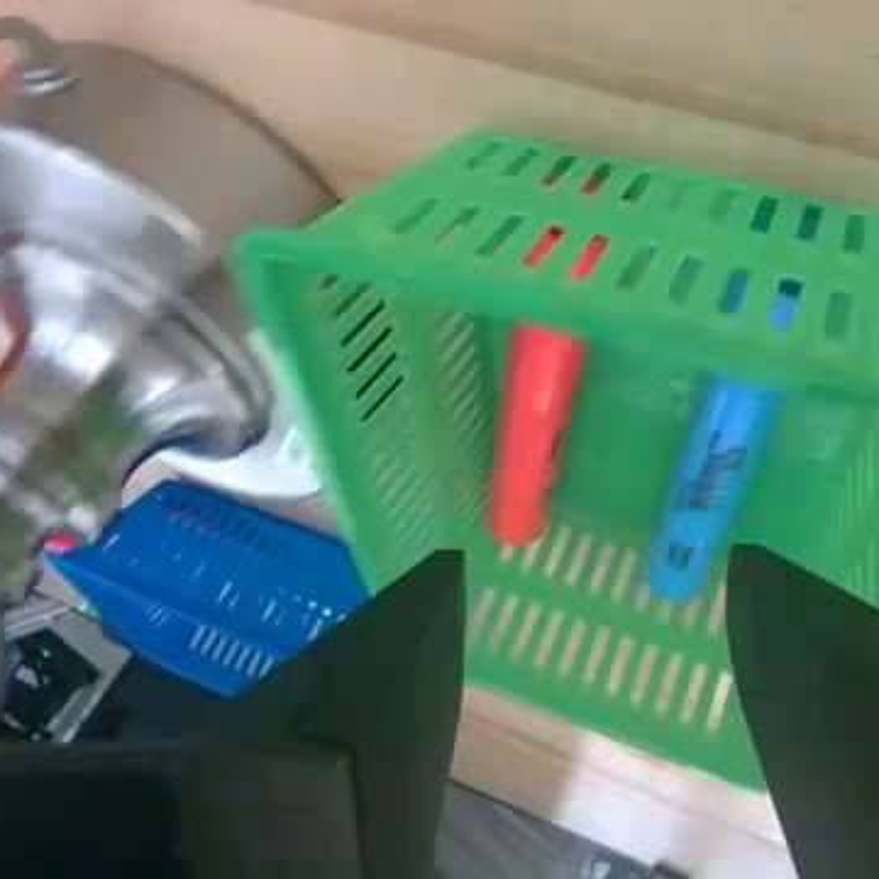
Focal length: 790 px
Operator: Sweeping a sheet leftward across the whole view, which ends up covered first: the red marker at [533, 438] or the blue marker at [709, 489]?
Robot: The blue marker.
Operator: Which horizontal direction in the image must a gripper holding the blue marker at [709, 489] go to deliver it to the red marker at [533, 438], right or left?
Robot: Left.
